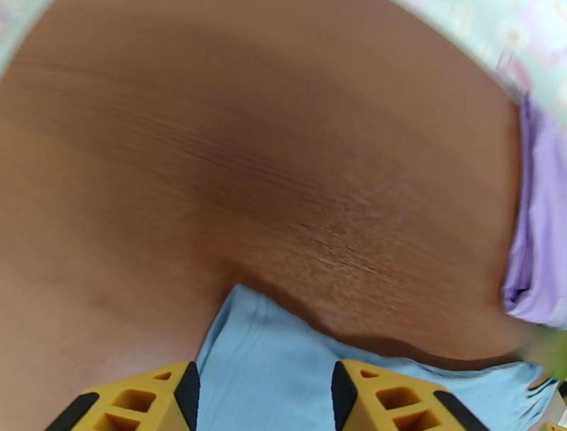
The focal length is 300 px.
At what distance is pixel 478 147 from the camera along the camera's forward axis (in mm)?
170

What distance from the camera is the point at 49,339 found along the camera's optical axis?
0.122m

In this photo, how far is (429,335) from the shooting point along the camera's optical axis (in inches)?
6.33

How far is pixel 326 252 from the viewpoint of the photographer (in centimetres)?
14.8

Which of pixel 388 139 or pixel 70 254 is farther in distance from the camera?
pixel 388 139

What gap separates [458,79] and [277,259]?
190 millimetres

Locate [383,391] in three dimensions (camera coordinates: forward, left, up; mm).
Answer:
(64, -29, -43)

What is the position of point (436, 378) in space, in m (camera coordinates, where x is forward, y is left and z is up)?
(0.159, -0.115, -0.106)

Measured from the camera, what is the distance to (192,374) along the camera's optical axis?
8.1 cm

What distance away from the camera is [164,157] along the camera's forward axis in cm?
13.5

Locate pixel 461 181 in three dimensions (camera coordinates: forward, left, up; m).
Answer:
(0.166, -0.127, 0.028)

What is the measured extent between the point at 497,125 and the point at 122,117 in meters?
0.267

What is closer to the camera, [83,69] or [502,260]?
[83,69]

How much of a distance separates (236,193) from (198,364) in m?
0.088

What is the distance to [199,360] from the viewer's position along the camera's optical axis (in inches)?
5.38

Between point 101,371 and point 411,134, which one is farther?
point 411,134

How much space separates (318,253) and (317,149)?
0.173 ft

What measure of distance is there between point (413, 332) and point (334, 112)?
5.43 inches

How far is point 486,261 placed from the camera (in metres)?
0.171

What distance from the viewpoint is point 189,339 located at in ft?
0.447

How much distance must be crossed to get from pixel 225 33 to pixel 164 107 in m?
0.056
